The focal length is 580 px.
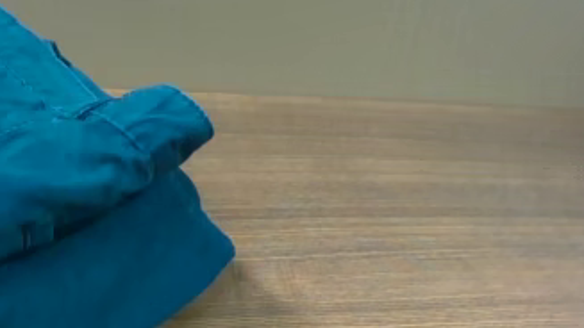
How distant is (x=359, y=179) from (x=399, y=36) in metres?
0.204

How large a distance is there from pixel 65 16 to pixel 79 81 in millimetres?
275

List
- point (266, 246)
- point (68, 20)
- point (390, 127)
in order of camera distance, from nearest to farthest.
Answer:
point (266, 246), point (68, 20), point (390, 127)

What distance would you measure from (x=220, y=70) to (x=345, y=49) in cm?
13.6

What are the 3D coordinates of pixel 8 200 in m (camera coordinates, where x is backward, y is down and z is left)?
(-0.203, 0.013, 0.102)

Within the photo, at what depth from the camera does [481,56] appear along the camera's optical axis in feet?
2.176

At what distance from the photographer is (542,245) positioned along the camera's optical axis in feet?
1.505

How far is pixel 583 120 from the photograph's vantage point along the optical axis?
706 mm

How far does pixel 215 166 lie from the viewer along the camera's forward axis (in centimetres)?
48.6

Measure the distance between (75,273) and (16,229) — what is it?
4.5 centimetres

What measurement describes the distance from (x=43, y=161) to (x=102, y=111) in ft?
0.127

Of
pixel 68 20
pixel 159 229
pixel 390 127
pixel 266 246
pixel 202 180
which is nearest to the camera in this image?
pixel 159 229

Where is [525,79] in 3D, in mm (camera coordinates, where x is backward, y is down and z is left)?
(-694, -100, -275)

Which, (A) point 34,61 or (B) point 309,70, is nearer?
(A) point 34,61

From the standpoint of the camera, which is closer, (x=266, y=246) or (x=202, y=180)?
(x=266, y=246)

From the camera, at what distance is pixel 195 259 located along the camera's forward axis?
31.2cm

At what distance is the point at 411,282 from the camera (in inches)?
15.55

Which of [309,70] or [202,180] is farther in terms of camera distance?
[309,70]

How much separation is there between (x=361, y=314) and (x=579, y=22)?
0.488 metres

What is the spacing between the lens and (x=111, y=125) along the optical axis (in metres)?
0.245

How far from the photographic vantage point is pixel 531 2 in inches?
25.23

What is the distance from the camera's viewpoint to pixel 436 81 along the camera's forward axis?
26.36 inches

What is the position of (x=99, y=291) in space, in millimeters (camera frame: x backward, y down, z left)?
(-254, 57, 86)
